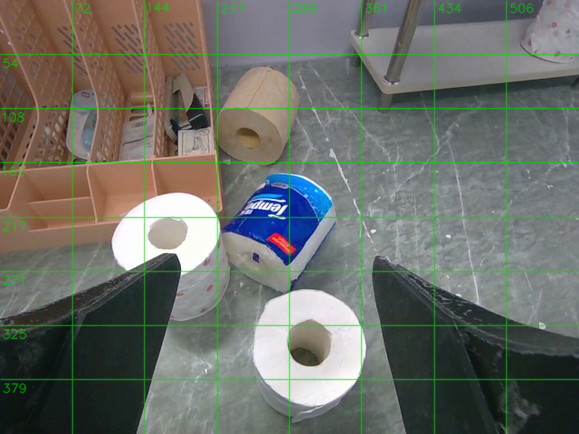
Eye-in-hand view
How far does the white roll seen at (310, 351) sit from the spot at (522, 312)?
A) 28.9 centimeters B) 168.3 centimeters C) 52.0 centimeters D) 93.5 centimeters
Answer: A)
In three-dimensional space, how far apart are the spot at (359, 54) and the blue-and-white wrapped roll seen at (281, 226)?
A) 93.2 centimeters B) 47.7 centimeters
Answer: B)
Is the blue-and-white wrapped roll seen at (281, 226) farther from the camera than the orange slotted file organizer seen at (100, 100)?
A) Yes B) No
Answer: B)
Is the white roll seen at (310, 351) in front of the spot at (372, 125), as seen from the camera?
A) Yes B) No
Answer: A)
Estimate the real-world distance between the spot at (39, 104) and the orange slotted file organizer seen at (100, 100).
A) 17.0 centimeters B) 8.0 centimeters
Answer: B)
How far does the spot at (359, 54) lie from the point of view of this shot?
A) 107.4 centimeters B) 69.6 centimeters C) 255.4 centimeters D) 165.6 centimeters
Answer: B)
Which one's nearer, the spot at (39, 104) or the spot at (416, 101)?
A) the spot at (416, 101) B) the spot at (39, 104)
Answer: B)
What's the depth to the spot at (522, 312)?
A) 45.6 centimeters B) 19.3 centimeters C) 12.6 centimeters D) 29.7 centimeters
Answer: A)
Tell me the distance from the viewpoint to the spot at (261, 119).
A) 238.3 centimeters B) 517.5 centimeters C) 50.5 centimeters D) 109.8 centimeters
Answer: C)
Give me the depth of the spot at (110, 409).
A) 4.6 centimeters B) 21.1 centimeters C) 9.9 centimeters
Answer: C)
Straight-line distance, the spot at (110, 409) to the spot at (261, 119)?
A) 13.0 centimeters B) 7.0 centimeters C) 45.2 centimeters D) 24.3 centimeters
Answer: C)
